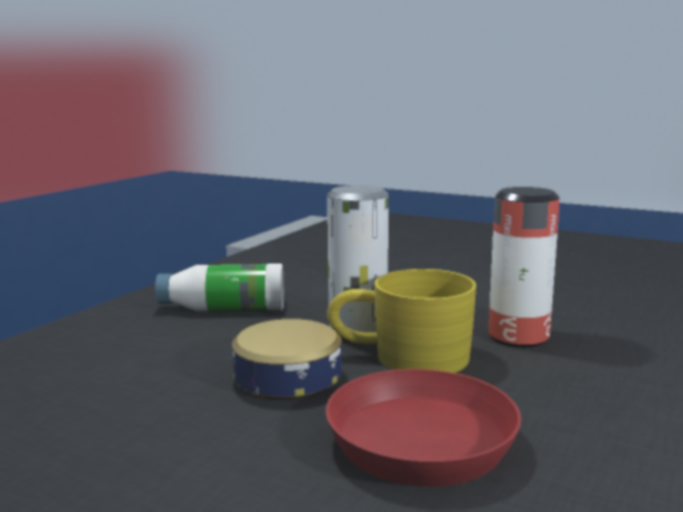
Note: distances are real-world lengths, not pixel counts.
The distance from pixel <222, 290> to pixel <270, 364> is 19.3 cm.
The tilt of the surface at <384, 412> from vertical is 90°.
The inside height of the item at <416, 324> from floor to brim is 5.9 cm.
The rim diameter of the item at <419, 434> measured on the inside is 12.1 cm.
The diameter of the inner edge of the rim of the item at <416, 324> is 7.8 cm.
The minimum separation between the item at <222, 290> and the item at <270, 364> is 9.9 cm.
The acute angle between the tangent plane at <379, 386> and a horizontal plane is 68°.
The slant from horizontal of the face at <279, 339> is 0°.
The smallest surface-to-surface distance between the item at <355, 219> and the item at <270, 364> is 4.1 cm.
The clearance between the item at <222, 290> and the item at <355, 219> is 6.2 cm.
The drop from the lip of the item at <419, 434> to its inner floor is 1.9 cm.
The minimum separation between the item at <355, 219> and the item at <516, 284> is 9.2 cm.
